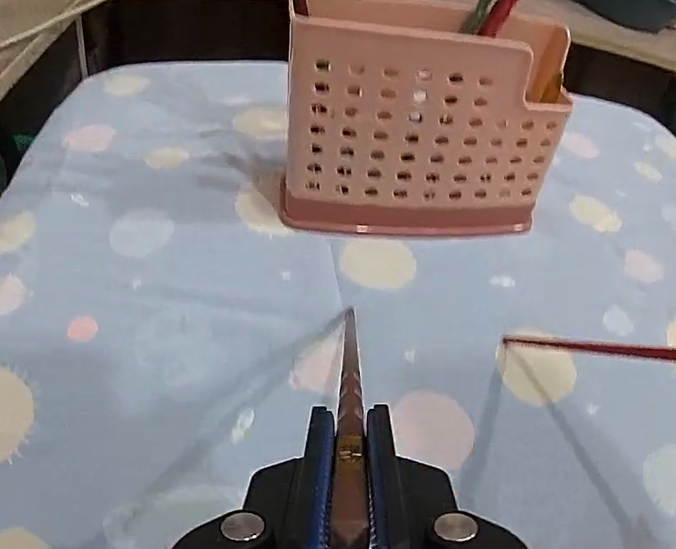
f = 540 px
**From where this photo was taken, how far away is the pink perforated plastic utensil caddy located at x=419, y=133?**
Around 31.7 cm.

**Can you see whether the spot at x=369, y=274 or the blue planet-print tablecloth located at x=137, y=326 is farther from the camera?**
The spot at x=369, y=274 is further.

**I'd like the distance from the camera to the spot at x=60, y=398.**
26.0 cm.

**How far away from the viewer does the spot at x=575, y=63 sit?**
Approximately 83.5 cm.

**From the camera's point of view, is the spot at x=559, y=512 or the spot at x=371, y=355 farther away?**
My answer is the spot at x=371, y=355.

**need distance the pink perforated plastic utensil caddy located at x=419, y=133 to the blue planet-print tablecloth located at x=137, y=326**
approx 20.2 cm

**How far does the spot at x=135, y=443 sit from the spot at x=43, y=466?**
My estimate is 5.1 cm.

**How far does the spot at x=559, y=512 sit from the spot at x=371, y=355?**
Straight line: 13.6 cm.

